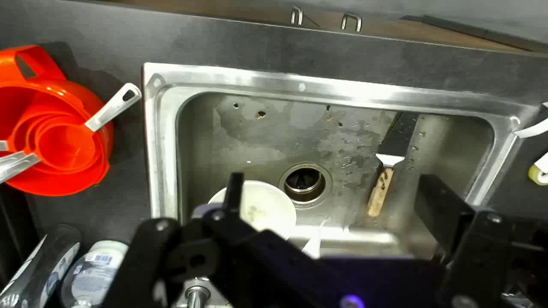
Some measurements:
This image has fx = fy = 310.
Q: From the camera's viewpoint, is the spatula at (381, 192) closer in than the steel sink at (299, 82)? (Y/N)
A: N
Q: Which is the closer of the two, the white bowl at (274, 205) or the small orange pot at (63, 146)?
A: Looks like the small orange pot.
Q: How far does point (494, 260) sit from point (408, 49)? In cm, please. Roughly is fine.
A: Best guess: 37cm.
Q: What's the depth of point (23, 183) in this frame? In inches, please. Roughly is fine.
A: Roughly 15in.
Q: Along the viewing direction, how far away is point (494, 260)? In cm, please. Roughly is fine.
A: It's roughly 9cm from the lens.
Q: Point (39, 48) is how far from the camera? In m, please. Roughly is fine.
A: The depth is 0.35m.
